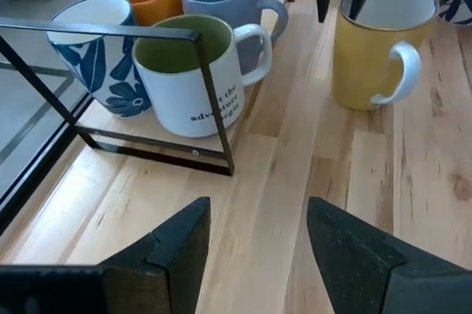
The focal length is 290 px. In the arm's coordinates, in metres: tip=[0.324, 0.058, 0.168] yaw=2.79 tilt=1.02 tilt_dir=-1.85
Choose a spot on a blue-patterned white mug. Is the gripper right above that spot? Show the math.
Blue-patterned white mug: at (95, 55)
Going straight down, the gripper lands at: (275, 306)
Offset right in the image ≈ -0.141 m
Offset up in the image ≈ 0.177 m
Image right, in the arm's axes = (cos(yaw), sin(yaw)) = (cos(2.79), sin(2.79)) = (-0.939, 0.344)
Image up, in the arm's axes = (-sin(yaw), cos(yaw)) = (-0.344, -0.939)
Move = offset right × image right + offset up × image up = -0.141 × (-0.939, 0.344) + 0.177 × (-0.344, -0.939) = (0.072, -0.215) m
New position = tip + move = (0.324, 0.058) + (0.072, -0.215) = (0.396, -0.157) m
Length of the move = √(0.072² + (-0.215)²) = 0.227 m
Lined up (within 0.02 m)? 0.227 ≥ 0.02, so no
